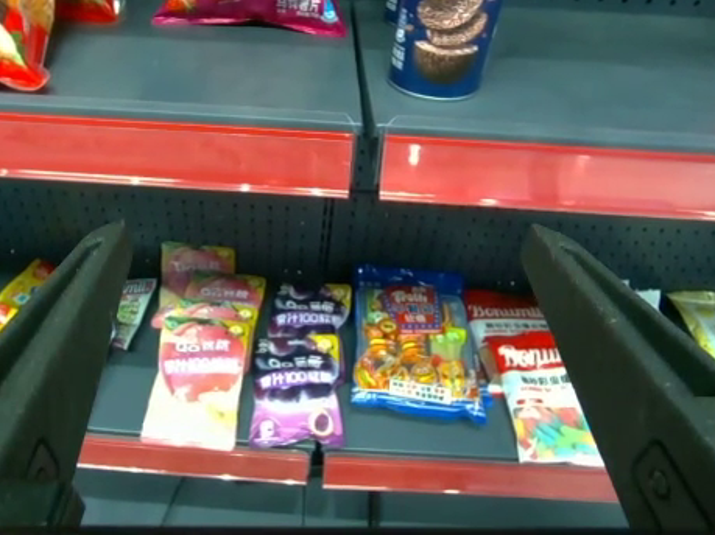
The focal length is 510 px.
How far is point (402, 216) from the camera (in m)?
0.717
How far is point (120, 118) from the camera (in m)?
0.305
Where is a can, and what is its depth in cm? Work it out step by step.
Location: (450, 3)
Edges: (397, 25), (491, 41)
Apparent size = √((491 - 397)² + (41 - 25)²) = 95 px
Physical size ≈ 6.2 cm
Distance from the camera = focal length × physical size / apparent size = 510 × 6.2 / 95 = 33.3 cm
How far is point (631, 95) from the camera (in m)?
0.356
